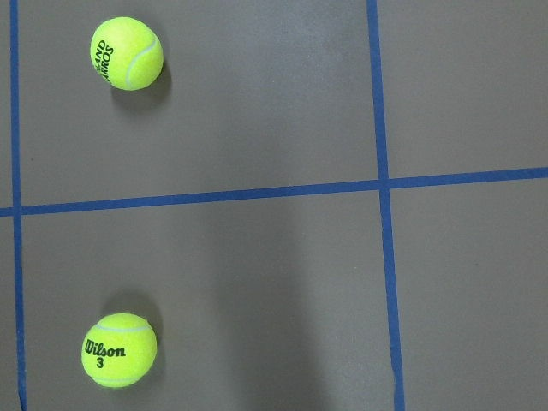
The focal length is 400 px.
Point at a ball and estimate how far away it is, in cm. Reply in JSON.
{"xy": [126, 55], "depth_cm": 37.0}
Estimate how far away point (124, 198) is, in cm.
42.8
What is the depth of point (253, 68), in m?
0.416
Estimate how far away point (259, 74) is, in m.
0.415
